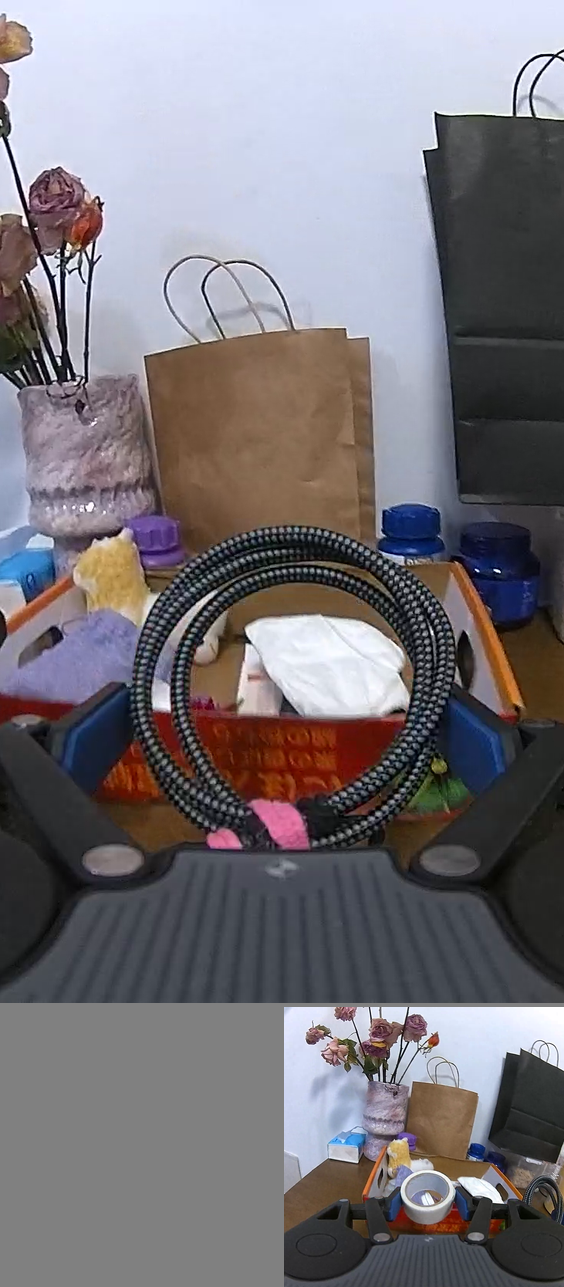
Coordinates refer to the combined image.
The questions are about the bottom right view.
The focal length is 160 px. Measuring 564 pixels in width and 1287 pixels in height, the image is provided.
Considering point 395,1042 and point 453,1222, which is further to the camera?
point 395,1042

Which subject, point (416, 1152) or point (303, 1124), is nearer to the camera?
point (416, 1152)

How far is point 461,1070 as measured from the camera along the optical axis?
477 millimetres

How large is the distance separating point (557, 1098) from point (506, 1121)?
0.702 ft

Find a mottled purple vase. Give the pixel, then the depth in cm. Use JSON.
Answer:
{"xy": [385, 1114], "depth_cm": 41.8}

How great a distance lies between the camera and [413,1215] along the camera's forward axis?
124 millimetres

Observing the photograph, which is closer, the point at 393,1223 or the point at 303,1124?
the point at 393,1223

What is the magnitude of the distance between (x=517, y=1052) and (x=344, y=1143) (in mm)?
647

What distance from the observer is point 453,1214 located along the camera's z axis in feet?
0.785

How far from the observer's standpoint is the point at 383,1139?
45.7 cm

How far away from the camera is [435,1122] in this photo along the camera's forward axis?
18.45 inches

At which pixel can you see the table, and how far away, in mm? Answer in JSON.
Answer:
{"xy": [322, 1185], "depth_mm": 314}

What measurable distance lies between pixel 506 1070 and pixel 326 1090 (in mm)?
664

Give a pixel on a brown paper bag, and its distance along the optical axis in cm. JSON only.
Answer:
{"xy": [441, 1121], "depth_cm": 46.3}

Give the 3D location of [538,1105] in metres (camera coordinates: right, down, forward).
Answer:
(0.346, -0.129, 0.386)

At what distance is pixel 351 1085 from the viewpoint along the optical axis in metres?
0.519

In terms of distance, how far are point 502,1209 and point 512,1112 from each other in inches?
15.47

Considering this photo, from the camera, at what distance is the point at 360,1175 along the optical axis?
0.396 m

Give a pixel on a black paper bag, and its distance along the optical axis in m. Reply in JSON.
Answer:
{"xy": [534, 1104], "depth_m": 0.387}

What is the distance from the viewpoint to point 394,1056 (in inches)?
18.75

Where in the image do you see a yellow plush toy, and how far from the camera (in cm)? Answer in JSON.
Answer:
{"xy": [398, 1153], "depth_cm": 38.2}

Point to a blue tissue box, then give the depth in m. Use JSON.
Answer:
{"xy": [346, 1147], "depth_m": 0.424}

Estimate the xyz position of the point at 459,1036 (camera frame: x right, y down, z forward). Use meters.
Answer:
(0.113, -0.372, 0.434)
